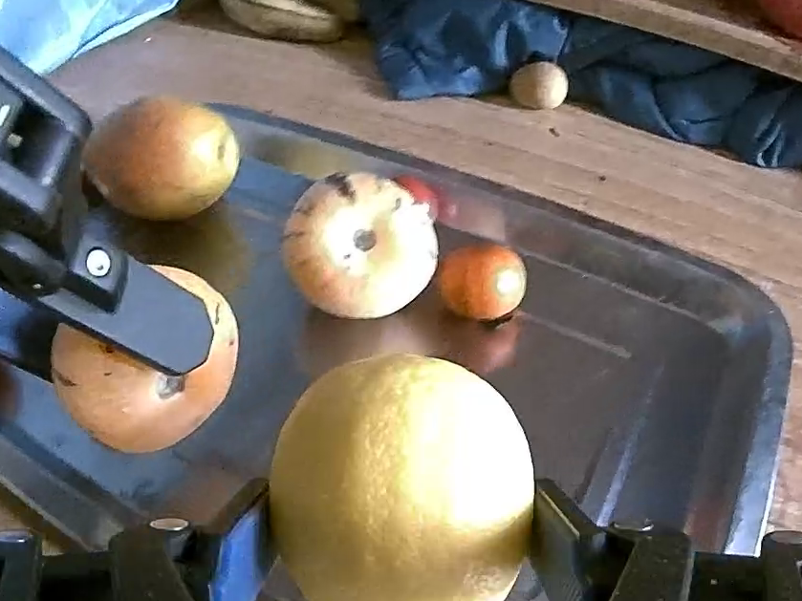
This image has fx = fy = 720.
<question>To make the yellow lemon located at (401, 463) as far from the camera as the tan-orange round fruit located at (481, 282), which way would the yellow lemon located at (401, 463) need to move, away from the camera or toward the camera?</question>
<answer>away from the camera</answer>
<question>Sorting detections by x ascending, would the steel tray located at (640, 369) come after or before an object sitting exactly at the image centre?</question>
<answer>after</answer>
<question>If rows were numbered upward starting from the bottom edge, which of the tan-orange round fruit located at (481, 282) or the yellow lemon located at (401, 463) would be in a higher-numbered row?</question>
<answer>the tan-orange round fruit</answer>
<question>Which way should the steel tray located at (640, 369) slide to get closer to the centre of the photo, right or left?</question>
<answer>left</answer>
